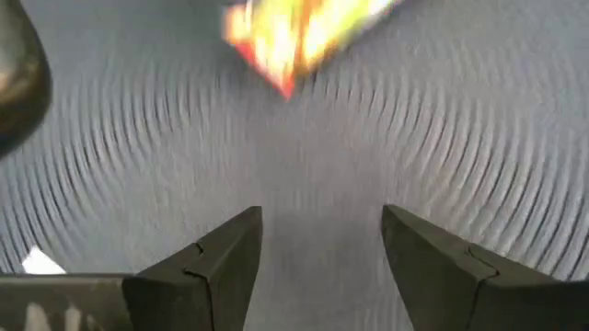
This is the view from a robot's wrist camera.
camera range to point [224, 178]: 12.9cm
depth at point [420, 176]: 12.1cm
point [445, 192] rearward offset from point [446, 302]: 5.0cm
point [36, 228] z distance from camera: 13.2cm
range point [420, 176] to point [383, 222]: 3.0cm
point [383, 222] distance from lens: 10.6cm
